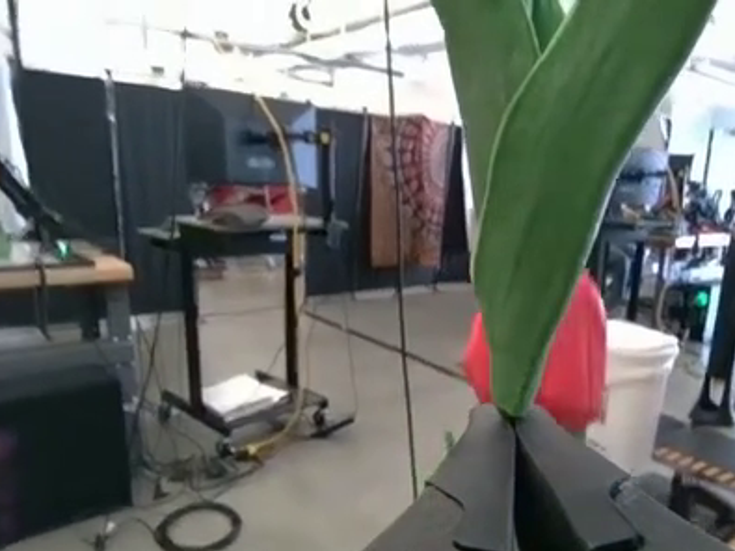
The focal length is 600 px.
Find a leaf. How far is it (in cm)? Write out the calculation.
Location: (583, 105)
Edge pixels: (493, 153), (603, 203)
Size in pixels = √((603 - 493)² + (203 - 153)²) = 121 px
Physical size ≈ 1.8 cm
Distance from the camera = focal length × physical size / size in pixels = 600 × 1.8 / 121 = 8.9 cm
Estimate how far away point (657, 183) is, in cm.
414.2
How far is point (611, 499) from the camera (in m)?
0.07
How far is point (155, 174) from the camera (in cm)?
405.5
